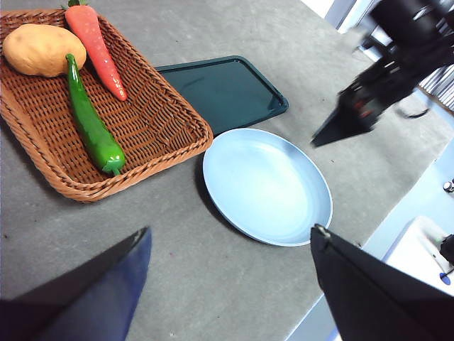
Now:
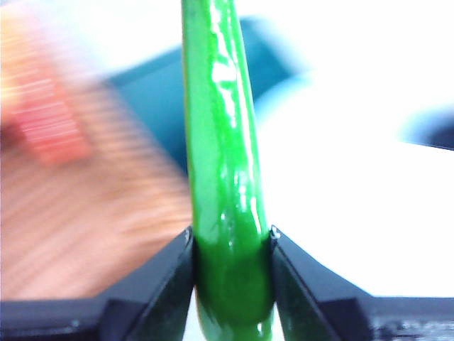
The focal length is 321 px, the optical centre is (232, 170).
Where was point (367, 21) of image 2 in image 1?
[328, 78]
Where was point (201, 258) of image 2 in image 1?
moved
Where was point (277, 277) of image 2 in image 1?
on the gripper
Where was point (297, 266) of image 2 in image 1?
on the gripper
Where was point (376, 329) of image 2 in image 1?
on the gripper
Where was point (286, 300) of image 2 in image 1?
on the gripper
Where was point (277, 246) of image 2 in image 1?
on the gripper
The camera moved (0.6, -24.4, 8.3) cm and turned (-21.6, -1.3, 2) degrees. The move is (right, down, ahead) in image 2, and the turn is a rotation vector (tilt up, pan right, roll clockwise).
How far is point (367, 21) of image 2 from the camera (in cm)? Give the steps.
Same point in image 1: (328, 78)
Lens distortion: small
Corrected for the turn = (328, 78) rotated by (21.6, 1.3, -2) degrees = (351, -83)
Parallax in y = -83 - 21 = -104 px
Pixels from centre = -83 - 170 = -253 px
Depth = (focal length · move down - pixels from centre · move ahead) / parallax = (321 · (-24.4) - (-253) · 8.3) / (-104) = (-7832.4 - (-2099.9)) / (-104) = -5732.5 / (-104) = 55.1 cm
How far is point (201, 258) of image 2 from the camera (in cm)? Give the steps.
Same point in image 1: it moved, so can't triangulate
Depth by eye ≈ 11.5 cm
